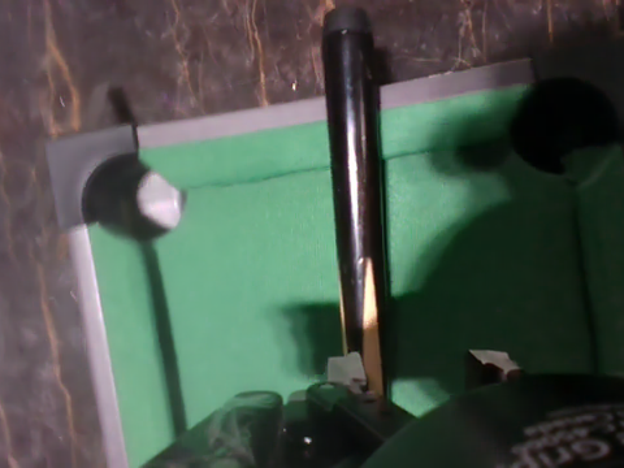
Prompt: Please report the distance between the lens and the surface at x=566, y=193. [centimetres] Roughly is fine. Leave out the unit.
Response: 24

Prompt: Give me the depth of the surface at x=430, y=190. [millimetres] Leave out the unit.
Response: 246

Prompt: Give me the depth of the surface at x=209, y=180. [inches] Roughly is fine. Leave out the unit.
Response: 9

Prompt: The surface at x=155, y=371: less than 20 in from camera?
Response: Yes

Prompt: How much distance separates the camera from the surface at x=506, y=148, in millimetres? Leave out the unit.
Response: 244

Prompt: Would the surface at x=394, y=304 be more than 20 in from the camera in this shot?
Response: No

